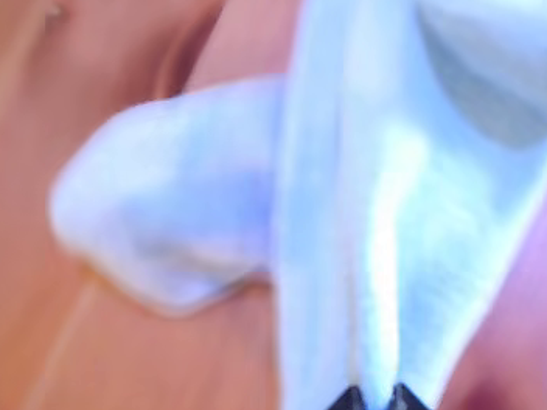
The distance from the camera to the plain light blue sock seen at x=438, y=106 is 160 mm.
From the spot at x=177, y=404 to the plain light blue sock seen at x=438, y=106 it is 99 mm.
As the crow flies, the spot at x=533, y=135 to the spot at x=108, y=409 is 127 mm.
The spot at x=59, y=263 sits 195 mm from the camera.
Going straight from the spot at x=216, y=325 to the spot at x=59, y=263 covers 46 mm.
